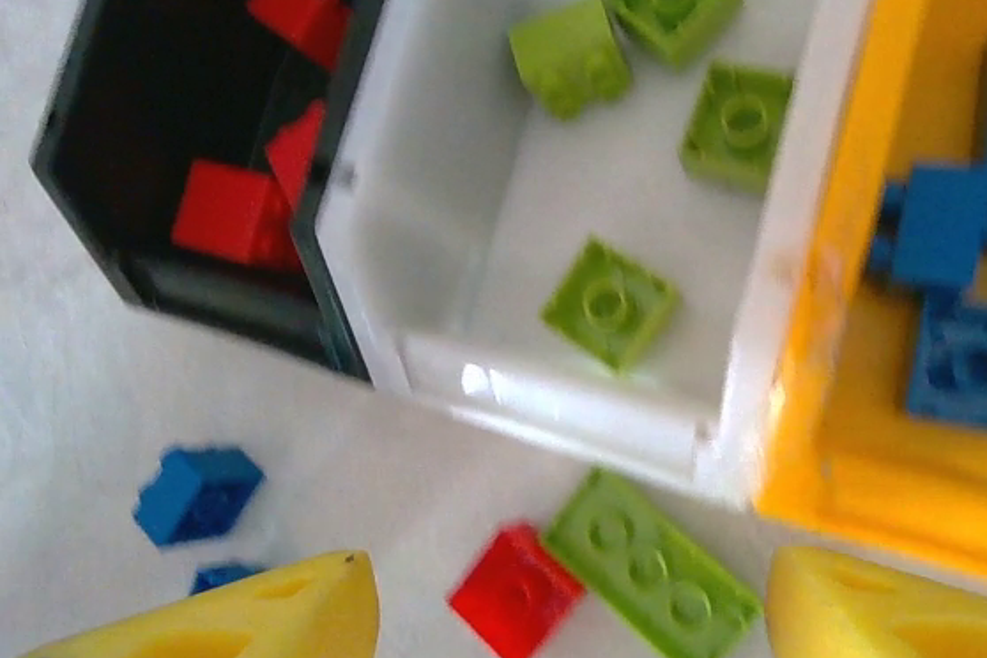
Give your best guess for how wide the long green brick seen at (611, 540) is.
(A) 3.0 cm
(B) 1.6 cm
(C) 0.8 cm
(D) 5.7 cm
(A) 3.0 cm

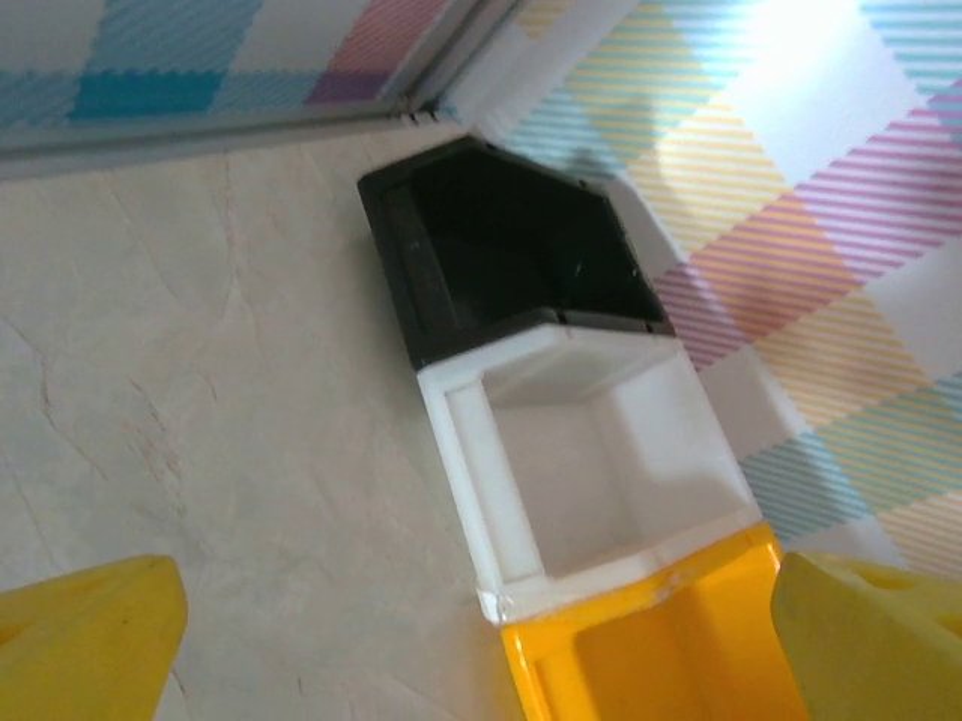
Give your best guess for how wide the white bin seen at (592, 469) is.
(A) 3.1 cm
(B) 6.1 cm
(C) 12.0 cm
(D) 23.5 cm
(C) 12.0 cm

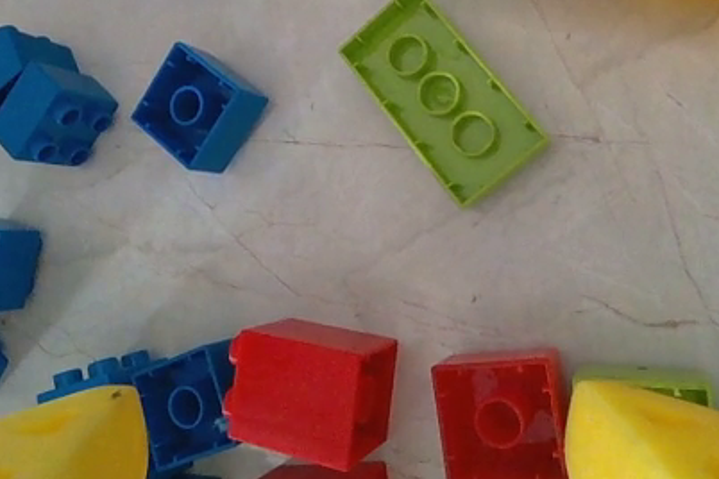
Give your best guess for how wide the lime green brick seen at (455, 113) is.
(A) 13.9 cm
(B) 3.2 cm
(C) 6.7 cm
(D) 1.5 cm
(B) 3.2 cm

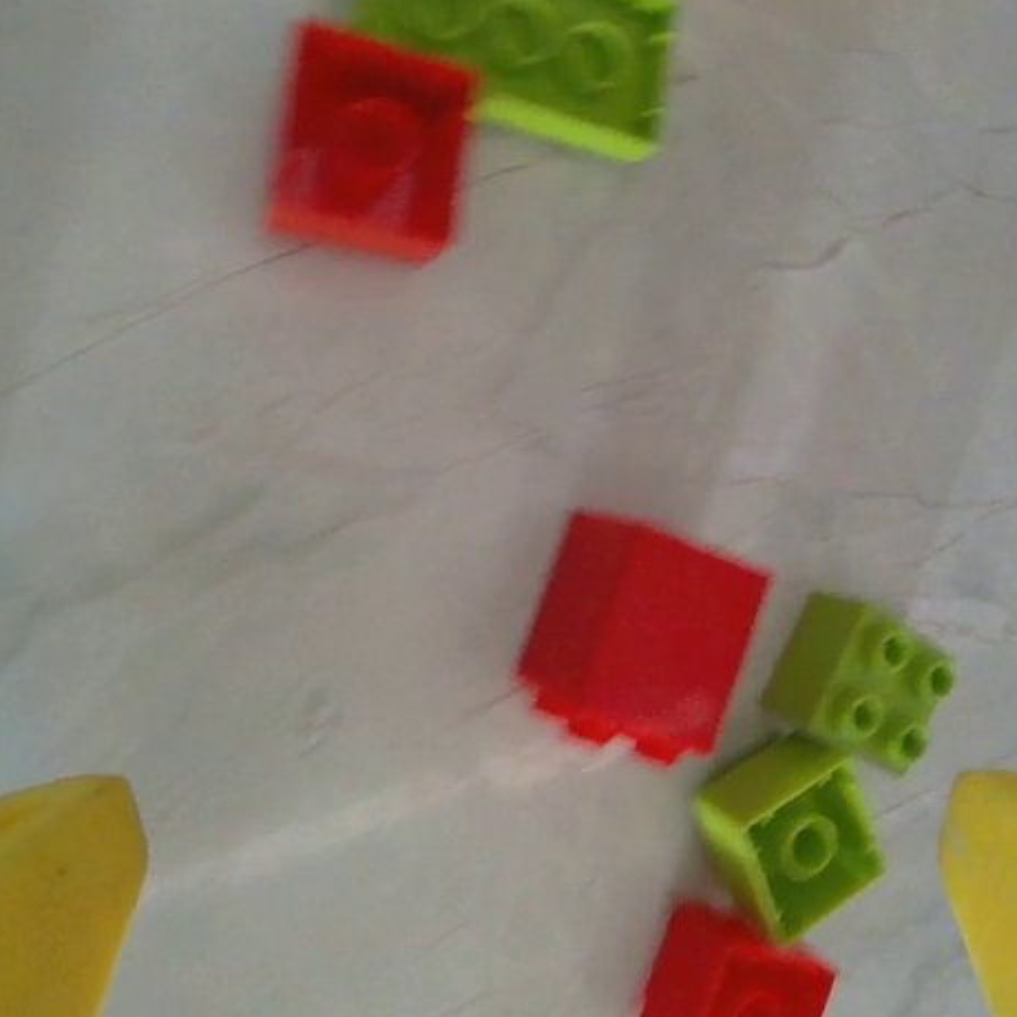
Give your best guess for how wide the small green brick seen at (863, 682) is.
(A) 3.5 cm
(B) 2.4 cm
(A) 3.5 cm

